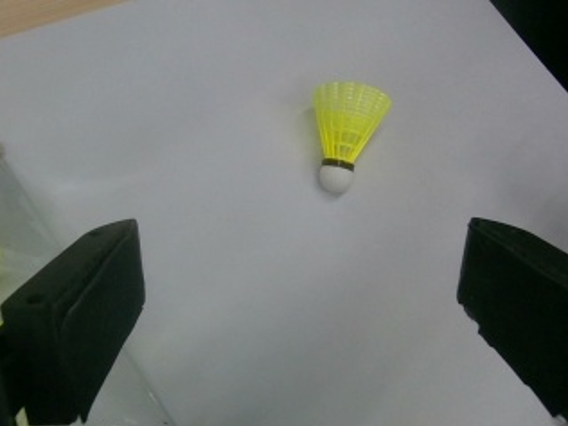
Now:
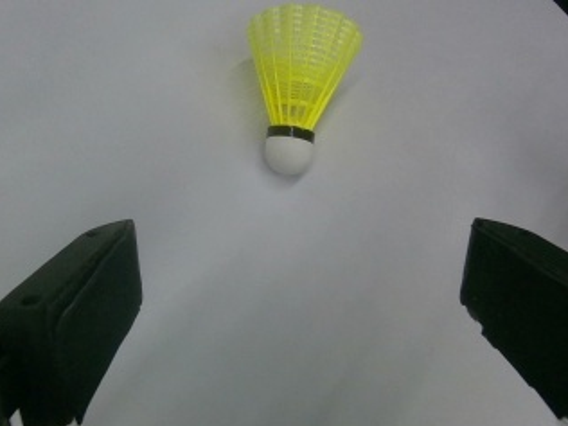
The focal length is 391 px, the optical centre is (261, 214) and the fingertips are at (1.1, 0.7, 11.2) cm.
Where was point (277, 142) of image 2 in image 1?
[329, 169]
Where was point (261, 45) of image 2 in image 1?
[323, 105]
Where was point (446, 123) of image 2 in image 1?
[452, 162]
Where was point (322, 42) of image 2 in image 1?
[365, 107]
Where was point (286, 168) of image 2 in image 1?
[334, 187]
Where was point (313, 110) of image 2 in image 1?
[355, 150]
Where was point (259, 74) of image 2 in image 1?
[319, 123]
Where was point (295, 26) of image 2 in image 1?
[348, 95]
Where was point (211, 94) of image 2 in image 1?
[284, 132]
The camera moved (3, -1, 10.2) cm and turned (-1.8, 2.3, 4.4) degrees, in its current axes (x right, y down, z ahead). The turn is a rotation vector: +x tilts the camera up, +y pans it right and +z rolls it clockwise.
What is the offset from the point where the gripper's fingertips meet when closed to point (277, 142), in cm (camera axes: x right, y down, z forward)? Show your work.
Match in image 1: (329, 169)
Lens distortion: small
Corrected for the turn = (329, 169) rotated by (1.8, -2.3, -4.4) degrees = (309, 152)
Parallax in x = 309 - 277 = 32 px
Pixels from centre = 309 - 261 = 48 px
Depth = (focal length · move right - pixels from centre · move ahead) / parallax = (391 · 3 - 48 · 10.2) / 32 = (1173 - 489.6) / 32 = 683.4 / 32 = 21.4 cm
Right of the camera = (x - centre x) · depth / focal length = (277 - 261) · 21.4 / 391 = 0.9 cm
Down from the camera = (y - centre y) · depth / focal length = (142 - 214) · 21.4 / 391 = -3.9 cm
From the fingertips = (right, down, depth) - fingertips = (0.9, -3.9, 21.4) - (1.1, 0.7, 11.2) = (-0.2, -4.6, 10.2) cm
Between the fingers? no
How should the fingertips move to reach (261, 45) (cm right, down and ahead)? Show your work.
Match in image 1: (323, 105)
Lens distortion: small
Corrected for the turn = (323, 105) rotated by (1.8, -2.3, -4.4) degrees = (298, 88)
Parallax in y = 88 - 45 = 43 px
Pixels from centre = 88 - 214 = -126 px
Depth = (focal length · move down - pixels from centre · move ahead) / parallax = (391 · (-1) - (-126) · 10.2) / 43 = (-391 - (-1285.2)) / 43 = 894.2 / 43 = 20.8 cm
Right of the camera = (x - centre x) · depth / focal length = (261 - 261) · 20.8 / 391 = 0.0 cm
Down from the camera = (y - centre y) · depth / focal length = (45 - 214) · 20.8 / 391 = -9.0 cm
From the fingertips = (right, down, depth) - fingertips = (0.0, -9.0, 20.8) - (1.1, 0.7, 11.2) = (-1.1, -9.7, 9.6) cm
Between the fingers? no
